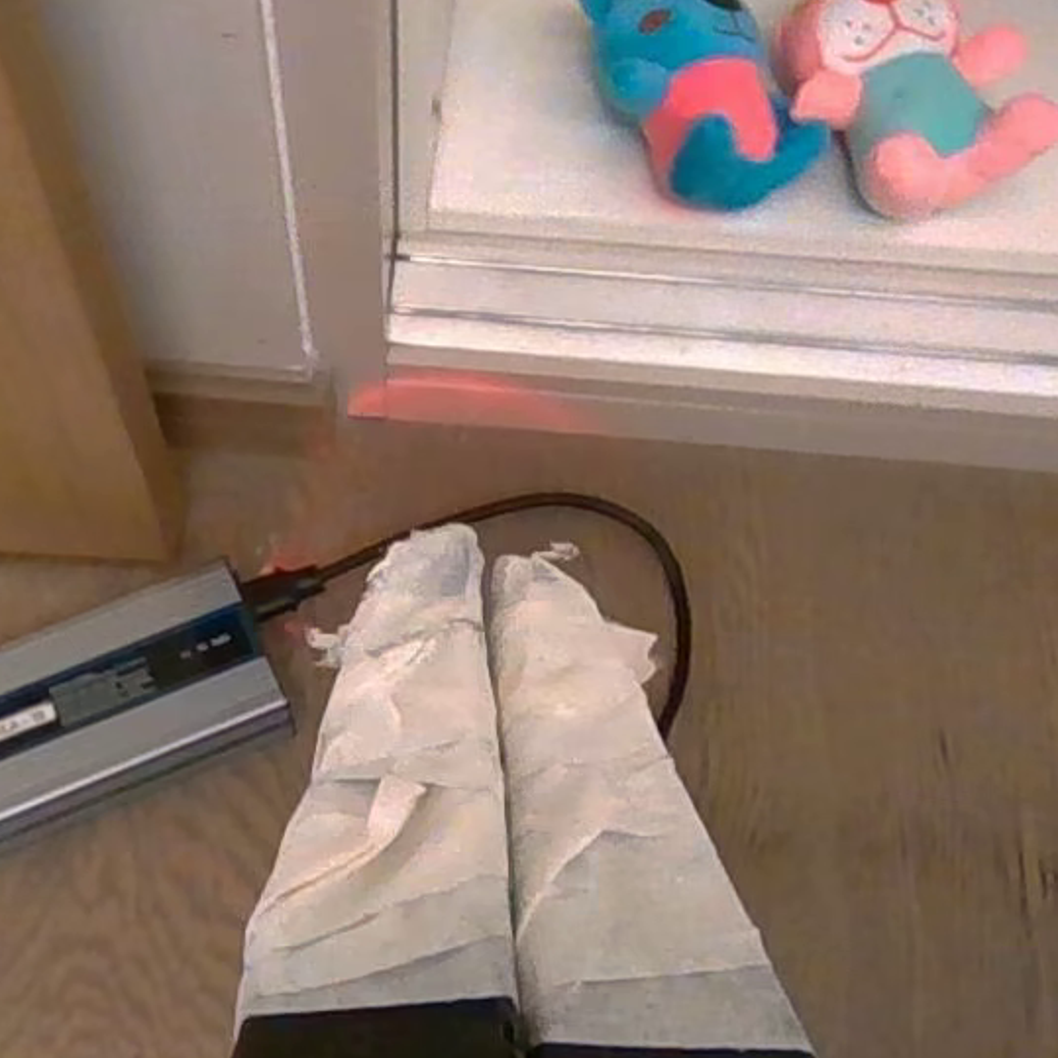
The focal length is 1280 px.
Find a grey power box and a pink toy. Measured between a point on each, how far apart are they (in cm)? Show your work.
Grey power box: pixel (46, 727), depth: about 72.3 cm
Pink toy: pixel (884, 73), depth: about 77.8 cm
Difference across the image: about 63.6 cm
Depth difference = 77.8 - 72.3 = 5.5 cm
Straight-line distance = sqrt(difference across the image^2 + depth difference^2) = sqrt(63.6^2 + 5.5^2) = 63.8 cm
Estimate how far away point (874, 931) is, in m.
0.71
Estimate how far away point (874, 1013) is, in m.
0.69
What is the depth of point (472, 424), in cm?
85.6
